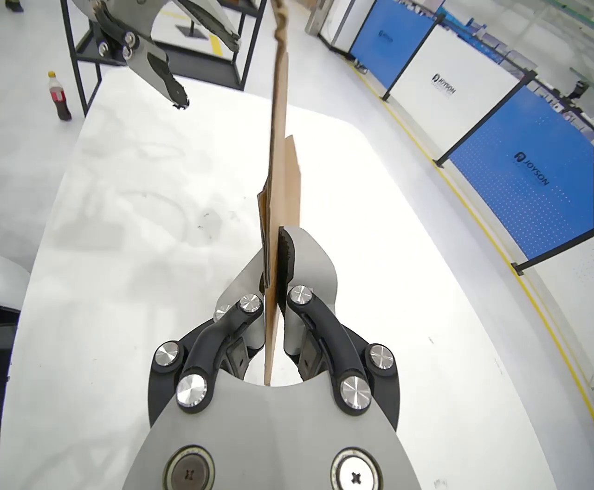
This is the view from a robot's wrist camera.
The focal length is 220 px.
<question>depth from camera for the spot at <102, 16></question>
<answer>The depth is 14 cm.</answer>
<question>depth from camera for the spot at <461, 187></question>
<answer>The depth is 240 cm.</answer>
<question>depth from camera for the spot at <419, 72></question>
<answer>The depth is 269 cm.</answer>
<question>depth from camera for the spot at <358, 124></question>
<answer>The depth is 232 cm.</answer>
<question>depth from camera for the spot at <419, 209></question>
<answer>The depth is 186 cm.</answer>
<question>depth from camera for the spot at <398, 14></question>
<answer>The depth is 275 cm.</answer>
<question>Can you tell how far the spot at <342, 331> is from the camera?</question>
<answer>8 cm.</answer>
